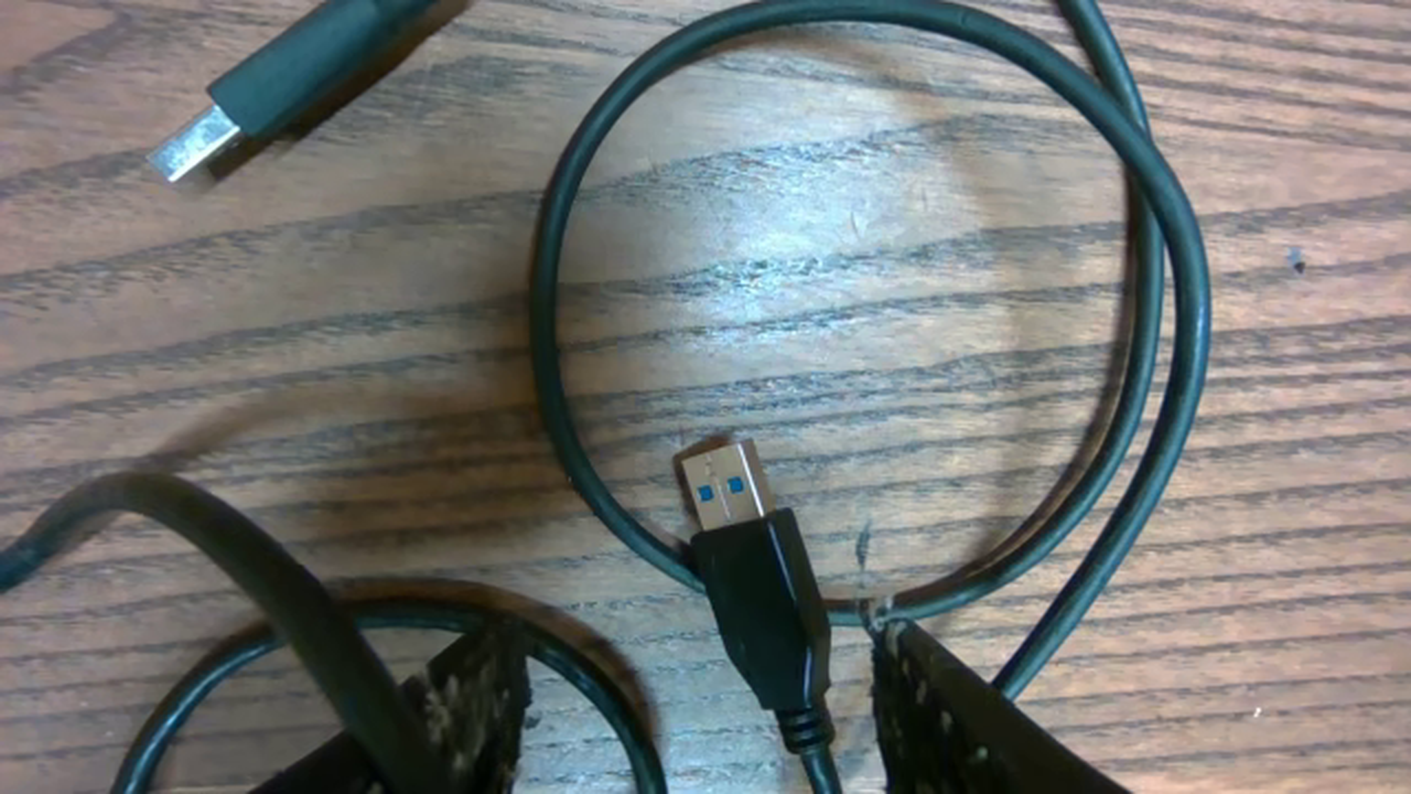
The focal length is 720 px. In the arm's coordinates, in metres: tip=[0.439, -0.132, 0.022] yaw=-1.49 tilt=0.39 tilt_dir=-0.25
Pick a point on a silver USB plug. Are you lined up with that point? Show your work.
Silver USB plug: at (728, 484)
Spot straight below the gripper: (682, 587)
Error right in the picture ~ 0.006 m
Error up in the picture ~ 0.018 m
Picture right, in the arm's axes = (cos(yaw), sin(yaw)) = (cos(-1.49), sin(-1.49)) = (0.081, -0.997)
Picture up, in the arm's axes = (-sin(yaw), cos(yaw)) = (0.997, 0.081)
Move = error right * picture right + error up * picture up = 0.006 * (0.081, -0.997) + 0.018 * (0.997, 0.081) = (0.018, -0.005) m
Goal = tip + move = (0.439, -0.132) + (0.018, -0.005) = (0.457, -0.137) m
Length of the move = sqrt(0.018**2 + (-0.005)**2) = 0.019 m
Lined up (within 0.02 m)? 0.019 < 0.02, so yes
